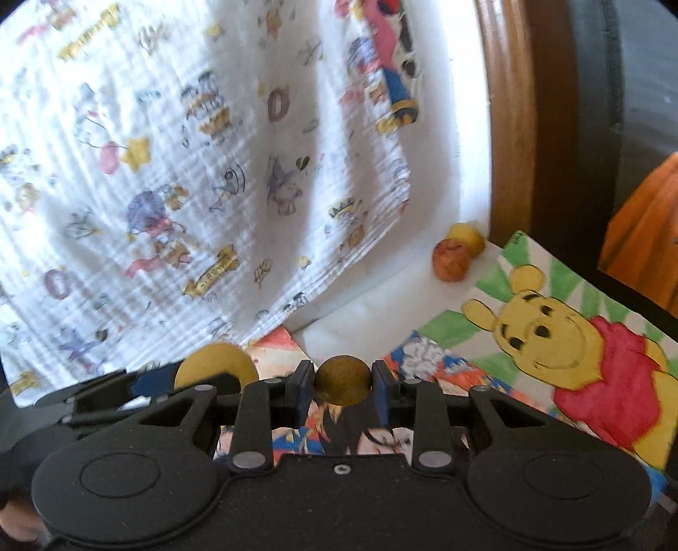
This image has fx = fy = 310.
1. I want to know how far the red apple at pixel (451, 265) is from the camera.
Estimated at 17.5 in.
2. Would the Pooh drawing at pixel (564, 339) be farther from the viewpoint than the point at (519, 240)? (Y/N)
N
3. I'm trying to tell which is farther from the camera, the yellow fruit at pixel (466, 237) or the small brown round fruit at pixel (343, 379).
Farther: the yellow fruit
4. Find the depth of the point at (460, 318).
The camera is 16.2 in from the point at (460, 318).
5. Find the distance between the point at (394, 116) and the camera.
It's about 13.5 in away.
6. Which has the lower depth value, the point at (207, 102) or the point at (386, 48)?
The point at (207, 102), by the look of it.
